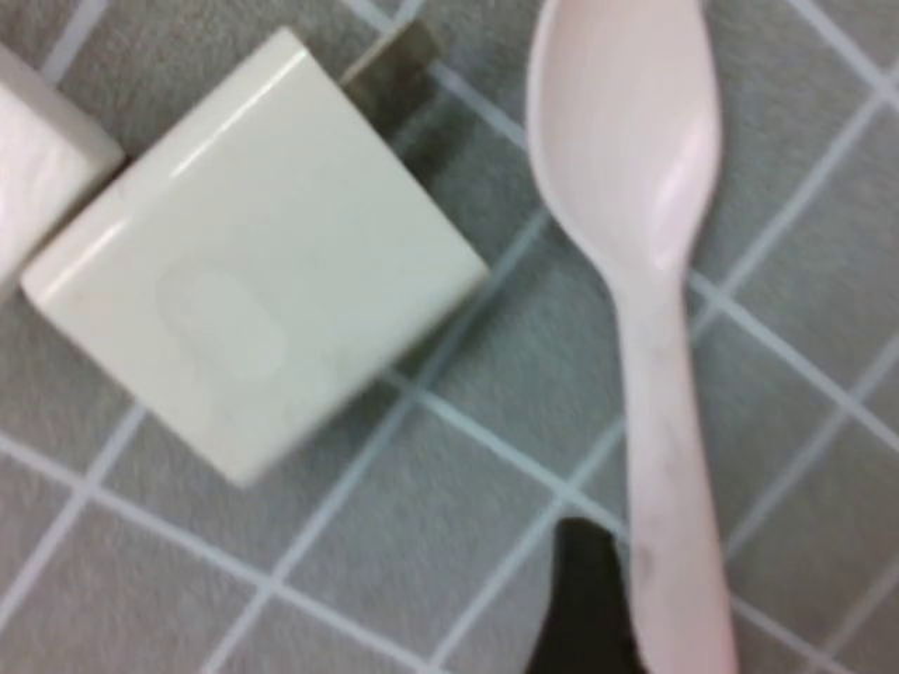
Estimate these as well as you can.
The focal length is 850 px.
**How wide is the white charger block at (267, 260) where the fingers would close on it?**
Around 0.052 m

**Which is farther from the spot the photo was taken from, the pale pink spoon or the white charger block at (267, 260)?**
The pale pink spoon

